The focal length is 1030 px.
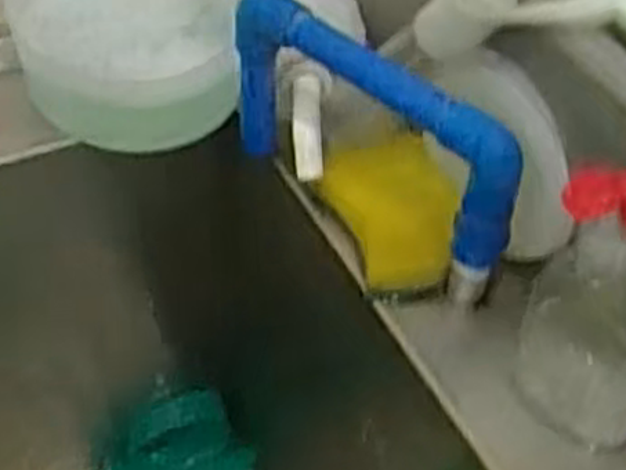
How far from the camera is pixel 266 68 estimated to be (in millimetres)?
569

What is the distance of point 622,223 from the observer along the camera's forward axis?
0.42 m

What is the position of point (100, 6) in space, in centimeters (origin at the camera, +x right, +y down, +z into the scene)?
(-13.0, -14.0, 63.7)

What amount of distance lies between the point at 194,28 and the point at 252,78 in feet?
0.24

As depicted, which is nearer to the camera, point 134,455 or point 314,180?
point 314,180

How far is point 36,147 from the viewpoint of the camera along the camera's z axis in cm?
61.4

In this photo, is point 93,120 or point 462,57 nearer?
point 462,57

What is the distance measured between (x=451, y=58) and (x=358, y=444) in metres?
0.45

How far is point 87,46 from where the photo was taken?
588mm

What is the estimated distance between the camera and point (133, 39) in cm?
60.5

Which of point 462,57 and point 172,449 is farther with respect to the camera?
point 172,449

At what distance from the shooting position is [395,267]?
540 mm

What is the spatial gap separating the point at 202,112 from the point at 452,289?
0.19 meters

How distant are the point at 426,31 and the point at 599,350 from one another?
0.591 feet

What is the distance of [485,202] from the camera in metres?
0.50

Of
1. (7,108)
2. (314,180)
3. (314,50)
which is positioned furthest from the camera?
(7,108)

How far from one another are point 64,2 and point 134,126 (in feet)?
0.33

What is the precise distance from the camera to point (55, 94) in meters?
0.59

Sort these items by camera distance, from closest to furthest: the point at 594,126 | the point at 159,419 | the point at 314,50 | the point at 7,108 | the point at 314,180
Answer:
the point at 594,126
the point at 314,50
the point at 314,180
the point at 7,108
the point at 159,419

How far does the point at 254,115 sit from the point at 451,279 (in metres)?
0.15

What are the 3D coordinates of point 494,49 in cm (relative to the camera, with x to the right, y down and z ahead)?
(9.1, -9.3, 50.7)

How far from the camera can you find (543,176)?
52.1cm

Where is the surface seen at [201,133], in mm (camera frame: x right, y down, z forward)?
(-68, -62, 629)
